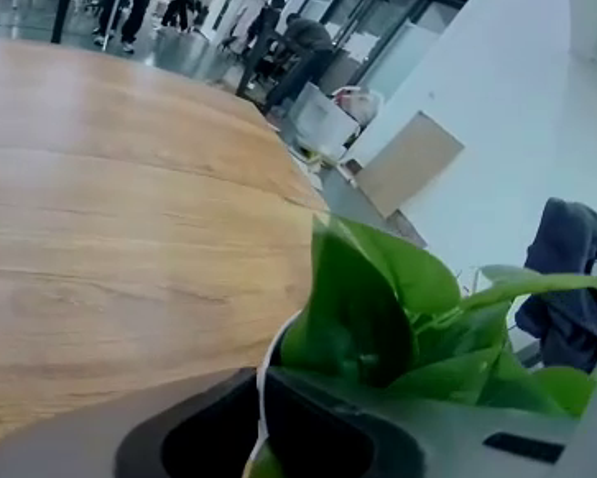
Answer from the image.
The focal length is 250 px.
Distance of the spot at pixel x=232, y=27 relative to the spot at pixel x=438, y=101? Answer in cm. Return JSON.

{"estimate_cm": 443.6}

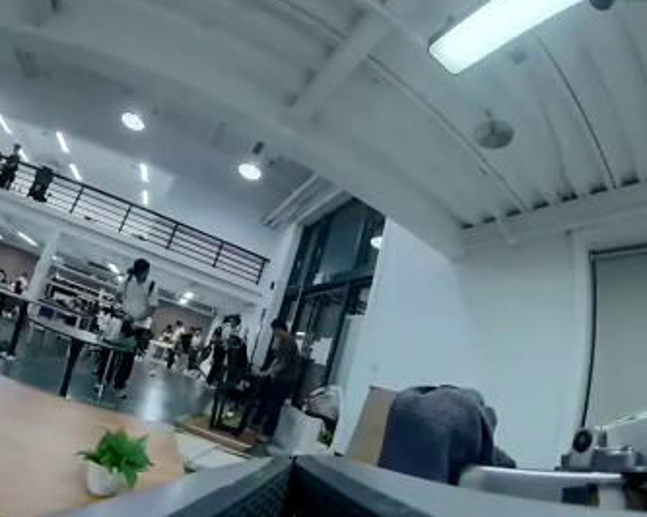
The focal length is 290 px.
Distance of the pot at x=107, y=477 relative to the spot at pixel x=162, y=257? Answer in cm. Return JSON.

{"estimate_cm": 665.8}

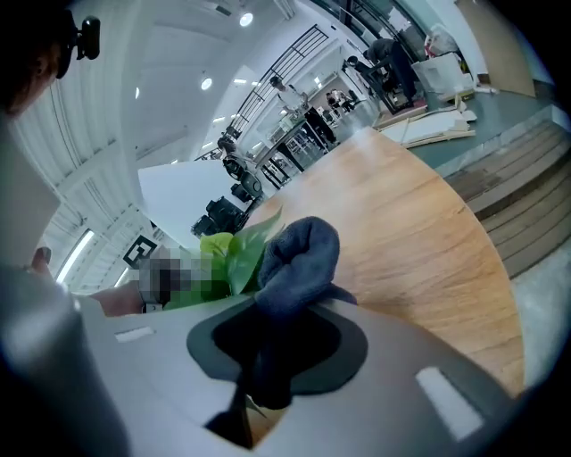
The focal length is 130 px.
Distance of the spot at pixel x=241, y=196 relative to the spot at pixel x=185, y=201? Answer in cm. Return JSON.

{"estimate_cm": 203.9}

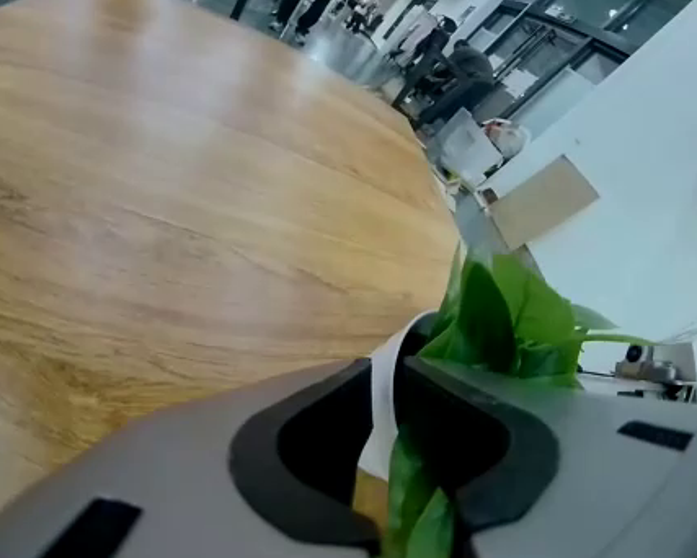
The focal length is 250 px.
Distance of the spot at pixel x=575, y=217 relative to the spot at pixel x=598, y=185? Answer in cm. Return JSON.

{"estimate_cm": 39.5}

